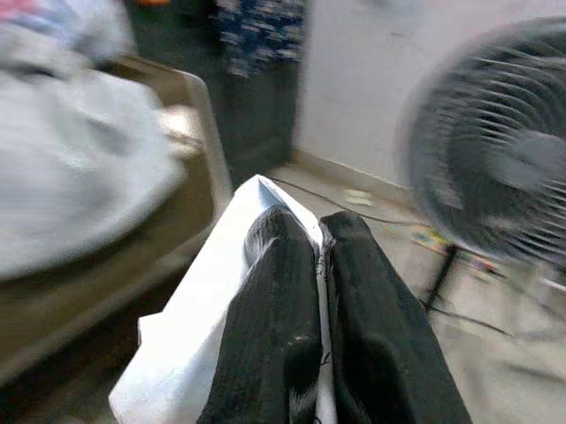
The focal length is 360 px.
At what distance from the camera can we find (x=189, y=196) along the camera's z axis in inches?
16.50

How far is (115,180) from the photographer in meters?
0.305

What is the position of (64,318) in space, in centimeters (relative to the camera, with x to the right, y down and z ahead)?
(-20.3, 10.2, 33.4)

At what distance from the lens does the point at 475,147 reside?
40.0 cm

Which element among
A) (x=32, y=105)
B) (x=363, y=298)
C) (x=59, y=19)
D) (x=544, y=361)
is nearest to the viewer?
(x=363, y=298)

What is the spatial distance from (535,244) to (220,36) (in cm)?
90.7

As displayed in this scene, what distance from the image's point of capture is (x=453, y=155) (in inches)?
16.35

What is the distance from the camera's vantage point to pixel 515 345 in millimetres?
941

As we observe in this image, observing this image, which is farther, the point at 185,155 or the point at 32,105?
the point at 185,155

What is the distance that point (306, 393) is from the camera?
0.060 m

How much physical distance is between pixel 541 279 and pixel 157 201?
0.976m

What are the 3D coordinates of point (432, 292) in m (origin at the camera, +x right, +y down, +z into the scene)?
(0.267, 0.151, 0.644)

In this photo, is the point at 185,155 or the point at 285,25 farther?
the point at 285,25

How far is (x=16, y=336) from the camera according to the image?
306mm

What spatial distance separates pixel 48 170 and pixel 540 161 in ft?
1.476

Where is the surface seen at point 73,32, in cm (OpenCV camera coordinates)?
(-22.6, -19.2, 38.9)

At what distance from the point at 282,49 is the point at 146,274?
0.941m

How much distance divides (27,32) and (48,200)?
149 millimetres

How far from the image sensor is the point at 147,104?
13.94 inches

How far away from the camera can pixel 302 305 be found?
0.203 feet

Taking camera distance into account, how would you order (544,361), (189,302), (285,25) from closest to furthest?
(189,302) < (544,361) < (285,25)

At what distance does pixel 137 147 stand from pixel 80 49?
171mm

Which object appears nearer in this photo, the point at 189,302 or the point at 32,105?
the point at 189,302
